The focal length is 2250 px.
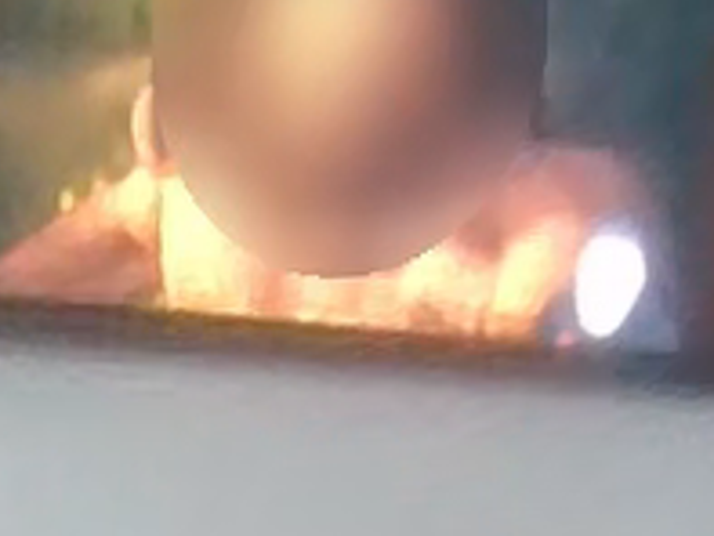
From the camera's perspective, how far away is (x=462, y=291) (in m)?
0.347

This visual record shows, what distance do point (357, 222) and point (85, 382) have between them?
4.8 cm

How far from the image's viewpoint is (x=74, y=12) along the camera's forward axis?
33.4 cm

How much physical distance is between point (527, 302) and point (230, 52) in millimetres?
60

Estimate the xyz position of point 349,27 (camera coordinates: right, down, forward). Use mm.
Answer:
(-1, -36, 337)

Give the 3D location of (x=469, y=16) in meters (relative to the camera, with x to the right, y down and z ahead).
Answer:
(0.017, -0.037, 0.334)

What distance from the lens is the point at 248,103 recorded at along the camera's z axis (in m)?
0.341

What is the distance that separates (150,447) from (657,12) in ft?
0.328

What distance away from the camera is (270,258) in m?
0.343

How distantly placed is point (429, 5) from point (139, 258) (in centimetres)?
5.8

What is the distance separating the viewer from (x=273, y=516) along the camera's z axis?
0.322m

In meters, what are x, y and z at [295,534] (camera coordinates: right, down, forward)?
(-0.009, 0.038, 0.320)

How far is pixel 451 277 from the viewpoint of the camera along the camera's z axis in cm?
34.6

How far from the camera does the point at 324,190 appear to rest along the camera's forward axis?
0.342 metres

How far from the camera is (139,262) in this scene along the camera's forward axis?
1.118ft

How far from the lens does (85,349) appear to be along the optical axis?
1.127 feet

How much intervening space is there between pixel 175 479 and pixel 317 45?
0.069 metres
